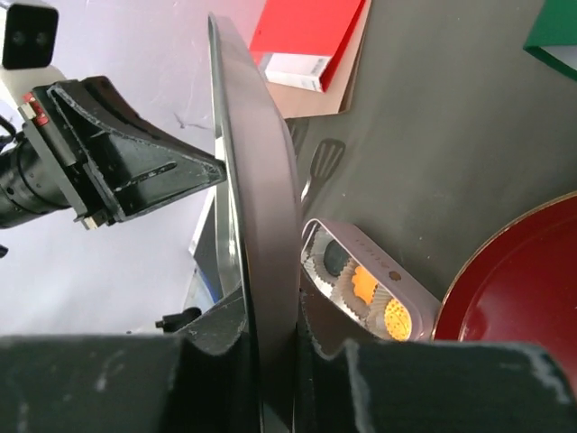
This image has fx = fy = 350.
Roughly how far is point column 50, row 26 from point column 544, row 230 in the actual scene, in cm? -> ~38.2 cm
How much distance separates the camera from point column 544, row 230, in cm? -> ~26.2 cm
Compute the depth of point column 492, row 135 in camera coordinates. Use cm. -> ~30.9 cm
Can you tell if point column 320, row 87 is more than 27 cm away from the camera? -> yep
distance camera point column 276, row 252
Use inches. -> ~3.2 in
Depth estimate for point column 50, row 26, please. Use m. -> ~0.240 m
